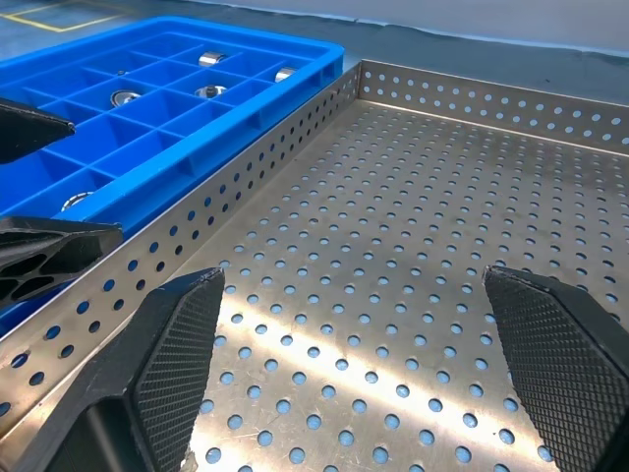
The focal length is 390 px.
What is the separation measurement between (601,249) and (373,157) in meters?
0.185

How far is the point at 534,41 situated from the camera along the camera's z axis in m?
0.589

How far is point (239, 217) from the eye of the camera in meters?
0.288

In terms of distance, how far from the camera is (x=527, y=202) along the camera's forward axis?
306mm

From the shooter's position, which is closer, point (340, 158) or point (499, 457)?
point (499, 457)

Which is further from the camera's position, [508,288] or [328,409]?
[328,409]

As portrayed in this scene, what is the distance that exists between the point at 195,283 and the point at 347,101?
379 millimetres

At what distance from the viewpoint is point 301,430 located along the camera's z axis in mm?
178

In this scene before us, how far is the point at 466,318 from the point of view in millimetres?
225

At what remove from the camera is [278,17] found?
696mm

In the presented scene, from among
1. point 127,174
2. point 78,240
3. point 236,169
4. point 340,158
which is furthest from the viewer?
point 340,158

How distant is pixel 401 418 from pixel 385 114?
0.323m

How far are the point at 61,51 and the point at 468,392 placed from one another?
424mm

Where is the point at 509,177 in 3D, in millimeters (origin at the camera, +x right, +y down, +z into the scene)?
(170, -52, 331)

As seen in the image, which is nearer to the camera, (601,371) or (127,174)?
(601,371)

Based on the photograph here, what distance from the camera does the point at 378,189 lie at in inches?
12.44

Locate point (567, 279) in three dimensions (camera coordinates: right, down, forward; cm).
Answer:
(16.4, 2.6, 24.7)

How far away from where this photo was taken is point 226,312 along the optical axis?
226mm

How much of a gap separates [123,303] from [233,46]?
31.4 cm

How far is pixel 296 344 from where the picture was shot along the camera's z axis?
211 mm

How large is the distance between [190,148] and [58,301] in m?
0.110

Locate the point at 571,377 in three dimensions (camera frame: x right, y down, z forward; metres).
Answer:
(0.046, 0.025, 0.069)

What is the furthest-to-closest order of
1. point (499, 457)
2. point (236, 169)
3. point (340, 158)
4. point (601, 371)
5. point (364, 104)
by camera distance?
point (364, 104), point (340, 158), point (236, 169), point (499, 457), point (601, 371)
